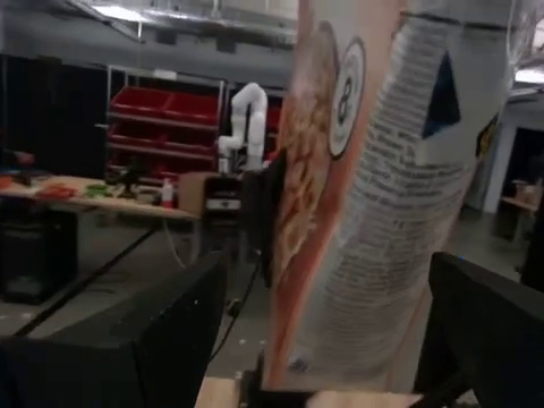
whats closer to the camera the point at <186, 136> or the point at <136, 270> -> The point at <136, 270>.
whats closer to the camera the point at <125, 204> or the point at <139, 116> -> The point at <125, 204>.
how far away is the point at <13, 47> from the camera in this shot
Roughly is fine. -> About 416 cm.
